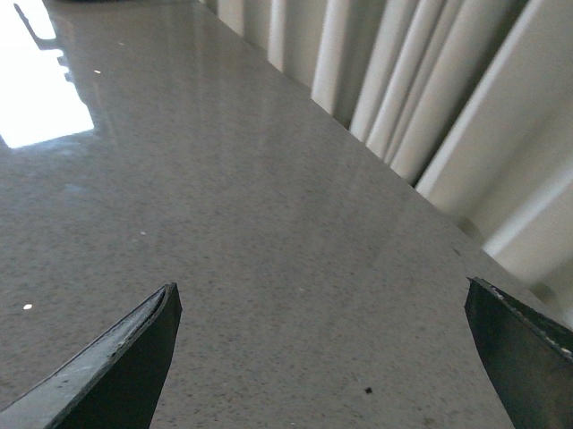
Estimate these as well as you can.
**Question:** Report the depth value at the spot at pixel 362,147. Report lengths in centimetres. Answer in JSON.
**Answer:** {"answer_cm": 64.2}

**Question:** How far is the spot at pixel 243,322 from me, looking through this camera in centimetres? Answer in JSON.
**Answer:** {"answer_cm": 38.6}

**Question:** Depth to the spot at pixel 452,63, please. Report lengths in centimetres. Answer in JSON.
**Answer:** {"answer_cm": 43.3}

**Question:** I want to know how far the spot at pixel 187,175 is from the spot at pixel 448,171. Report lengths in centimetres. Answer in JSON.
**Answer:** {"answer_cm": 37.9}

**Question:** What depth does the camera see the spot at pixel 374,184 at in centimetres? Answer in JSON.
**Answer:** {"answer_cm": 58.3}

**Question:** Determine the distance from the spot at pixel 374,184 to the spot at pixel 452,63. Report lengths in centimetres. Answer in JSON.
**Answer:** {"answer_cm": 20.9}

